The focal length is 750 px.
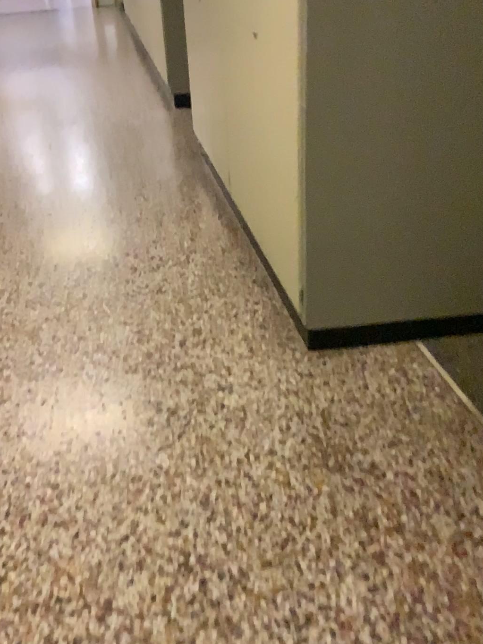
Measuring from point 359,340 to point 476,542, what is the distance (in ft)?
3.12

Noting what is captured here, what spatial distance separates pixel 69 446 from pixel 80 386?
0.32 meters

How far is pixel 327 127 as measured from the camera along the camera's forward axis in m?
2.25

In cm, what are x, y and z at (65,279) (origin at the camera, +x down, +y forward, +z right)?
(-18, 323, -76)

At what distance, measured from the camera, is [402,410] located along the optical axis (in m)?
2.27

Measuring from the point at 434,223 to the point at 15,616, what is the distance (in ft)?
5.53

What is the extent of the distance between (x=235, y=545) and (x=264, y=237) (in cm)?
141

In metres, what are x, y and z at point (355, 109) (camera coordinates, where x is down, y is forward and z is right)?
(-0.62, 2.23, 0.34)

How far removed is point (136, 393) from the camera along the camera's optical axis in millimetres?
2425

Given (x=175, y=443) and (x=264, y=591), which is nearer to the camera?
(x=264, y=591)

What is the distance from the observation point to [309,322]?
255 cm

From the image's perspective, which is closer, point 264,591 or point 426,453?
point 264,591

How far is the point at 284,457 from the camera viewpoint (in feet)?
6.90

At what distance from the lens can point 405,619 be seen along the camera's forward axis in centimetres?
160

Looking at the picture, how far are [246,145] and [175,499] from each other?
1.55 m

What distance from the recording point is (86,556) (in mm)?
1809

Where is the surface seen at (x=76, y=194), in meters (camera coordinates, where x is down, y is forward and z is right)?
(-0.72, 4.21, -0.93)

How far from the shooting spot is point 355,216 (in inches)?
94.1

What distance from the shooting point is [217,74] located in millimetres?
3387

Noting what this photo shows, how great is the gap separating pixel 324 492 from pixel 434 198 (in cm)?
102
